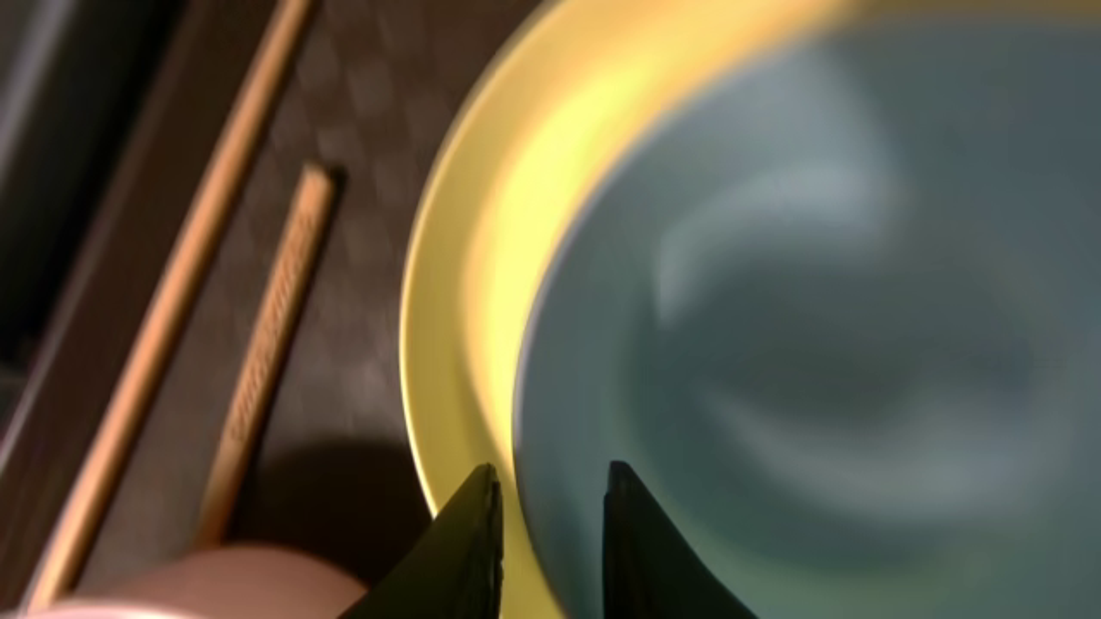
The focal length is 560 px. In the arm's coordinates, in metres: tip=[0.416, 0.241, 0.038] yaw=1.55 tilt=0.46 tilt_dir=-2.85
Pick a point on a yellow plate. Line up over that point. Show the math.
Yellow plate: pixel (606, 61)
Spot straight below the gripper: (568, 456)
Offset right in the picture ≈ 0.009 m
Offset up in the picture ≈ 0.087 m
Picture right, in the arm's axes = (cos(yaw), sin(yaw)) = (cos(1.55), sin(1.55)) = (0.021, 1.000)
Picture up, in the arm's axes = (-sin(yaw), cos(yaw)) = (-1.000, 0.021)
Move = offset right × picture right + offset up × picture up = 0.009 × (0.021, 1.000) + 0.087 × (-1.000, 0.021) = (-0.087, 0.011) m
New position = tip + move = (0.416, 0.241) + (-0.087, 0.011) = (0.329, 0.252) m
Distance to move = √((-0.087)² + 0.011²) = 0.088 m
Lined up before moving (within 0.02 m)? 0.088 ≥ 0.02, so no
